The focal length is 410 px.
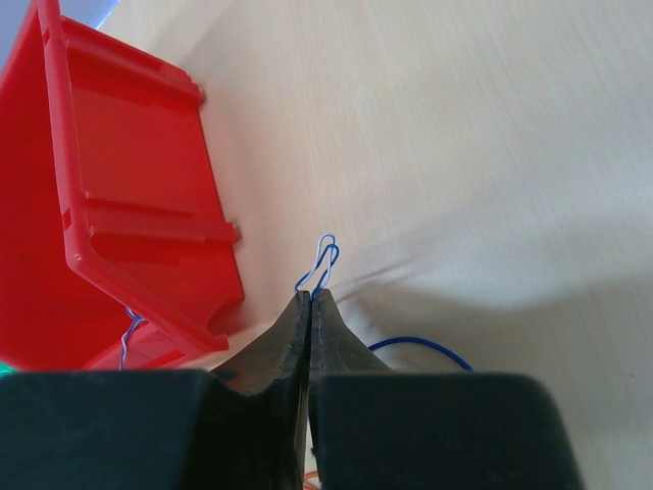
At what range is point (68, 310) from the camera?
0.242 meters

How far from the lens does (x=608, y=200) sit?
113mm

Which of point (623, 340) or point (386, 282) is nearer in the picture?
point (623, 340)

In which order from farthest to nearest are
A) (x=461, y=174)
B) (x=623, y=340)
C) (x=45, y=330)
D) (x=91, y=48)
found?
(x=45, y=330)
(x=91, y=48)
(x=461, y=174)
(x=623, y=340)

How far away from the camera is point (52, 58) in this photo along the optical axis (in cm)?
17.3

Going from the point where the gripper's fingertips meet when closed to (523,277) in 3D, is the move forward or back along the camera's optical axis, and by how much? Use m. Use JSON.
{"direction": "back", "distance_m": 0.024}

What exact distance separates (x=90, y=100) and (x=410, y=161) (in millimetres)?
145

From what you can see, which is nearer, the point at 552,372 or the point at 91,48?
the point at 552,372

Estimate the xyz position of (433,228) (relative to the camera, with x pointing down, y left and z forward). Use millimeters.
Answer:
(-7, -38, 145)

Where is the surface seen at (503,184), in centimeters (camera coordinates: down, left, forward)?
(-2.1, -5.7, 13.1)

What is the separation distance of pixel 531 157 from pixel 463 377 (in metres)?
0.114

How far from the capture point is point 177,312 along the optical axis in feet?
0.536

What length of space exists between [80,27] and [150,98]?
0.136 feet

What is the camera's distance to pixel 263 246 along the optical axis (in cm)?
19.7

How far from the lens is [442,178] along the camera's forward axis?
0.472 feet

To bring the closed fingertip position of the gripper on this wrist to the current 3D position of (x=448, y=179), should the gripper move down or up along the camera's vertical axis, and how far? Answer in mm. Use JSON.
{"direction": "up", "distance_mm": 44}

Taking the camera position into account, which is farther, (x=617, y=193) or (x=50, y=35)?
(x=50, y=35)

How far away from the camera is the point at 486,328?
131mm

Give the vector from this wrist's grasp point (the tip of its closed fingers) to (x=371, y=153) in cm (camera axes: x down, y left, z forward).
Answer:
(-5.7, -2.3, 1.4)

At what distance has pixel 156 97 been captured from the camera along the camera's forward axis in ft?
0.704

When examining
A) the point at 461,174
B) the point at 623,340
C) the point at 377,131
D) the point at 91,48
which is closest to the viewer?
the point at 623,340

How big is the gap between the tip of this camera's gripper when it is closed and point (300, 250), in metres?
0.039

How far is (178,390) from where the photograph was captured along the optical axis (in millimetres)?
33

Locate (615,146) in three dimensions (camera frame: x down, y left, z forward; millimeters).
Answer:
(-29, -81, 113)

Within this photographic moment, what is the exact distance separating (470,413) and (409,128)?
0.448 feet

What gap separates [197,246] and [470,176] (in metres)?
0.126

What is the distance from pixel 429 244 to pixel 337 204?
0.045m
